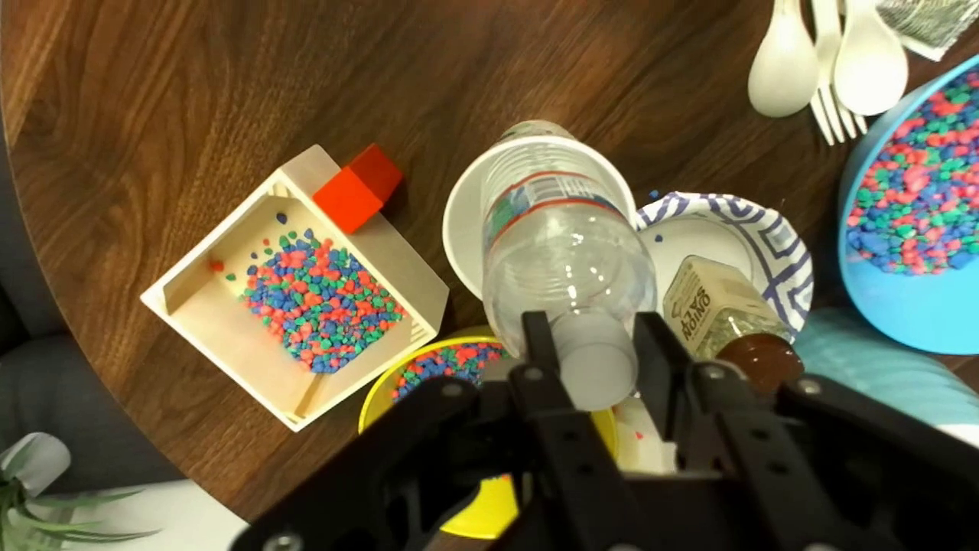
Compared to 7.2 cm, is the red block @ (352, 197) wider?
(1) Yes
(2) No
2
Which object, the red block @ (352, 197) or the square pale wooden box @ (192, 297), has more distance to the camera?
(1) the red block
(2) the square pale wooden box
2
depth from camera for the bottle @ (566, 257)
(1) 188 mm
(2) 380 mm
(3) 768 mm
1
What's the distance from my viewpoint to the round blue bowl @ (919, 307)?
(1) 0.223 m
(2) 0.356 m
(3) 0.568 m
2
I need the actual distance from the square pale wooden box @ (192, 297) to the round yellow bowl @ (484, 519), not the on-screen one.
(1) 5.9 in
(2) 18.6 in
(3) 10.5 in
3
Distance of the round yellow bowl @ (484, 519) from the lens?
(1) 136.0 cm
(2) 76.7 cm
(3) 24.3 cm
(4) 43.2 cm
4
